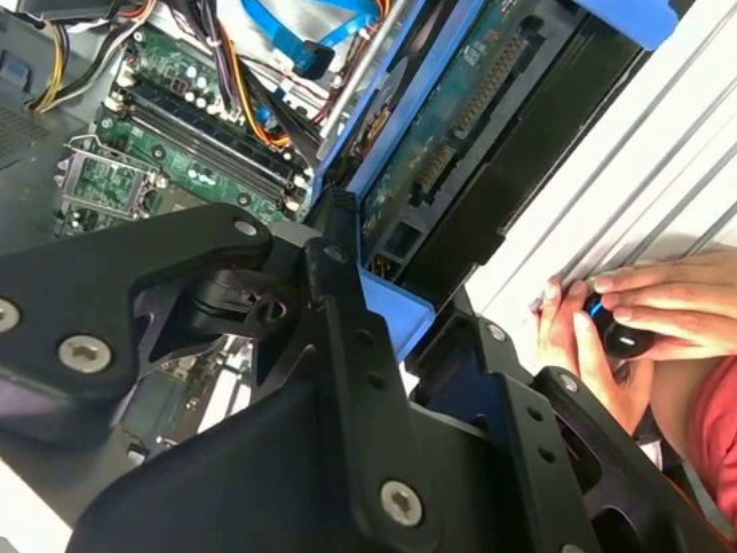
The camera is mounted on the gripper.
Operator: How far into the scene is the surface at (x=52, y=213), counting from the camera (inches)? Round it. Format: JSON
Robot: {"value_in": 17}
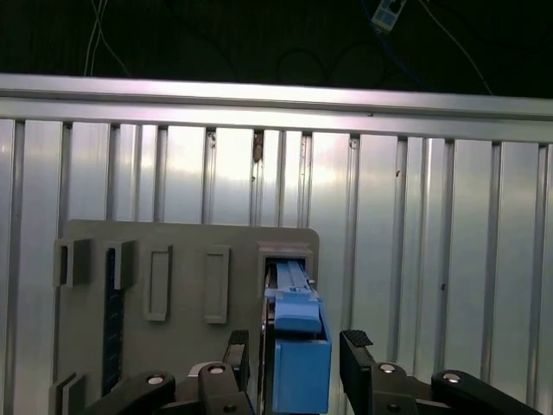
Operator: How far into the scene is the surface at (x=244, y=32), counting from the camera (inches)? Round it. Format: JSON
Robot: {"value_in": 44}
